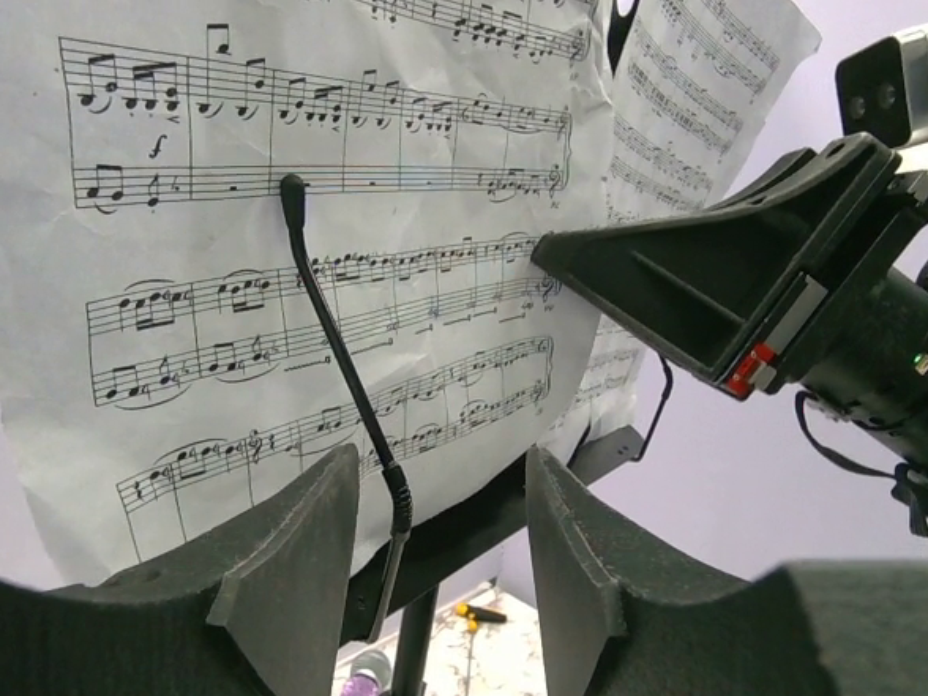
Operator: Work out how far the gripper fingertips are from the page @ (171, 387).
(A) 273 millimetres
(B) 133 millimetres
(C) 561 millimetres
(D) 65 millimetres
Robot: (D)
